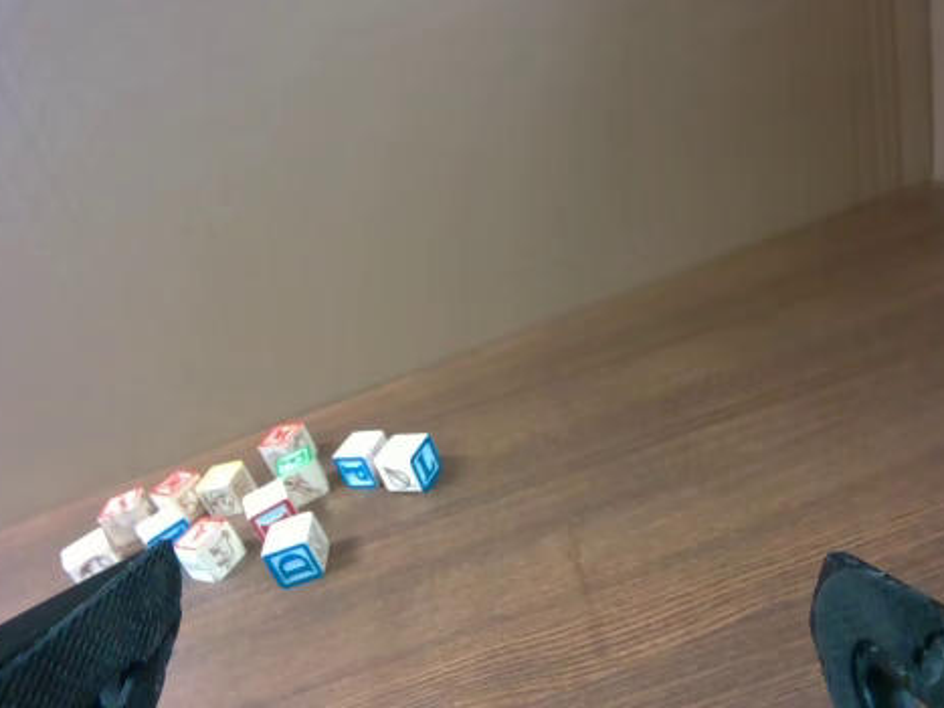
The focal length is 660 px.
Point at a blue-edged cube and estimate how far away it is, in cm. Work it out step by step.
Location: (294, 553)
Opposite edges: (265, 560), (327, 540)
Size in pixels = √((327 - 265)² + (560 - 540)²) = 65 px
Actual size ≈ 3.8 cm
Distance from the camera = focal length · actual size / size in pixels = 660 · 3.8 / 65 = 38.6 cm
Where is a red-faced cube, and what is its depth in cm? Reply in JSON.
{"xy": [267, 504], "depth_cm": 45.0}
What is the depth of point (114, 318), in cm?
57.8
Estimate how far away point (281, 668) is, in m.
0.353
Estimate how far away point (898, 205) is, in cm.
62.8
